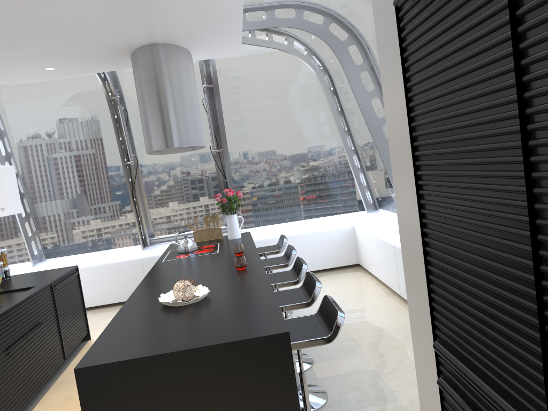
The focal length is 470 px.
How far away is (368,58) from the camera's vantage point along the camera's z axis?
4901 millimetres

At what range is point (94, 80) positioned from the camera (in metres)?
6.10

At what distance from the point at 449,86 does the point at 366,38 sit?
3.82 m

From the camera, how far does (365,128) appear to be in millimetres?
6150

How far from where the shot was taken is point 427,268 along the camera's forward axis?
5.07 ft

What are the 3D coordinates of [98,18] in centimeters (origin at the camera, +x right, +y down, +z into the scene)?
(-131, -138, 352)

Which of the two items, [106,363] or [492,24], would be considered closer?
[492,24]

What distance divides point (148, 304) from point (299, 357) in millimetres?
1122

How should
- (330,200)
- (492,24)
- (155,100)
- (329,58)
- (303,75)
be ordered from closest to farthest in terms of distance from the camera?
(492,24) → (155,100) → (329,58) → (303,75) → (330,200)

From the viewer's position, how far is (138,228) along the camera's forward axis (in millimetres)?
6721

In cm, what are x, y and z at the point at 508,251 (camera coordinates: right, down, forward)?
(52, 10, 106)

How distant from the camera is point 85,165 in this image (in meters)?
6.60

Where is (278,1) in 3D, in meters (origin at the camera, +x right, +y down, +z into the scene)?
(0.04, -2.03, 4.73)

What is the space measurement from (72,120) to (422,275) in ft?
19.3

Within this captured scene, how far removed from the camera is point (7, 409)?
3.37 metres

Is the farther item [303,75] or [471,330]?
[303,75]

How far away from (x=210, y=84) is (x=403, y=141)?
5.14 m

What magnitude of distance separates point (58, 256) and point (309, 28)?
4.88 meters

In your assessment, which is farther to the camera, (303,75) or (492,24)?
(303,75)

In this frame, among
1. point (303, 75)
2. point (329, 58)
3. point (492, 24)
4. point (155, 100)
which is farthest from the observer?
point (303, 75)

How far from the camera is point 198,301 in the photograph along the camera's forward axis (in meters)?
3.03

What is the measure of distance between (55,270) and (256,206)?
9.83 ft

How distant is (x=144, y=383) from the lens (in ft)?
7.26
